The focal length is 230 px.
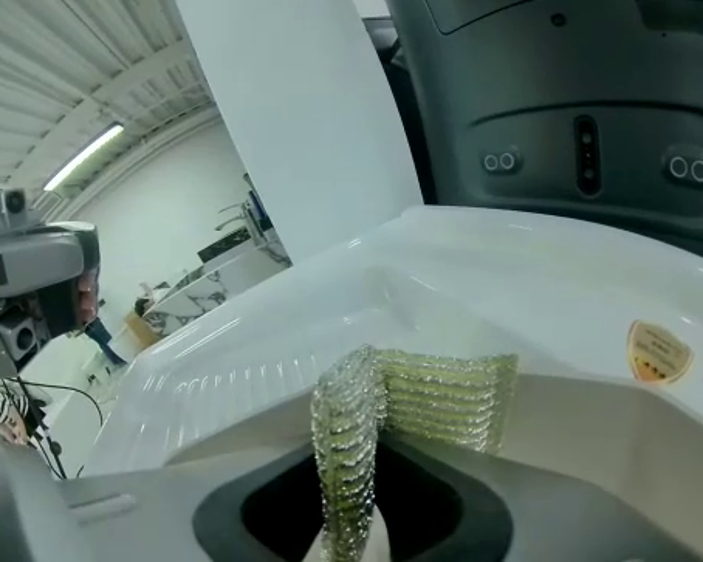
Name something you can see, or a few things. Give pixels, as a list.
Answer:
- scrubber (378, 403)

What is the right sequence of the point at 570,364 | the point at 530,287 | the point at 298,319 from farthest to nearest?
the point at 298,319 → the point at 530,287 → the point at 570,364

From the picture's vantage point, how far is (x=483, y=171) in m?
0.297

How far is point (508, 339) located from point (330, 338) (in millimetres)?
171

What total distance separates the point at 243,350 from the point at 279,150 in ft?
0.843

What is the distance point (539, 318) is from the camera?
113 mm

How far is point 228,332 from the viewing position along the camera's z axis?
251 mm

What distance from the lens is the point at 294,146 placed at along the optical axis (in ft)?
0.968

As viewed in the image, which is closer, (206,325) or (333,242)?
(206,325)

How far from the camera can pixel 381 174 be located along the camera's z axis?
1.114ft

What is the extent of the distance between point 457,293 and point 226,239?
1418 mm

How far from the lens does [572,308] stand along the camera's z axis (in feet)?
0.342

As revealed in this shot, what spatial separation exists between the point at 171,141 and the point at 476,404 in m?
4.224

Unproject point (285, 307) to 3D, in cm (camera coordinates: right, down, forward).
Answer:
(-7.5, 2.9, 25.8)

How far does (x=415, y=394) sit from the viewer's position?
9.7 cm

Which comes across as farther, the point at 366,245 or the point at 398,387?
the point at 366,245

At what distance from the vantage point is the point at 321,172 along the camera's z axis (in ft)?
1.038

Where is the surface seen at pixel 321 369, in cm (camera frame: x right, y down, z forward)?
(-2.9, 8.3, 20.7)
